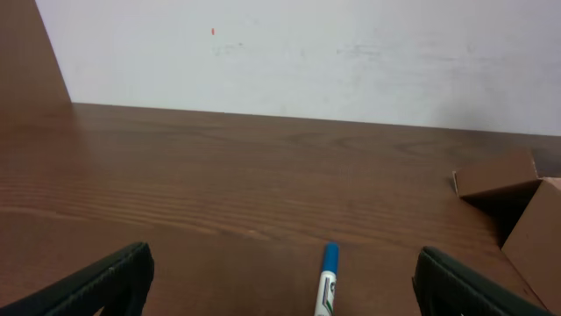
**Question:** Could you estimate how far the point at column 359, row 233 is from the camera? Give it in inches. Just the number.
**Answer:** 13.3

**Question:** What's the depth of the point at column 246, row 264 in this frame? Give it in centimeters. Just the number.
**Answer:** 29.6

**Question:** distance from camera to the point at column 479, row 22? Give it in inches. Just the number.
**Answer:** 19.4

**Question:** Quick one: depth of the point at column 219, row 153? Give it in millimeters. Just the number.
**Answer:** 489

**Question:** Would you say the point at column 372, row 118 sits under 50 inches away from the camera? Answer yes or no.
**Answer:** Yes

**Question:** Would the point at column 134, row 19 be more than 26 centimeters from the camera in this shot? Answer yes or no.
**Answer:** Yes

